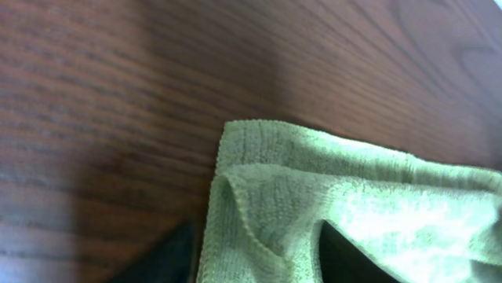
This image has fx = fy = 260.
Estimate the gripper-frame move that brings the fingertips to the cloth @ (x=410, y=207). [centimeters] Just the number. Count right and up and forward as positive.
9.5, -2.9, 4.9

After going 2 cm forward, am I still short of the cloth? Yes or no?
yes

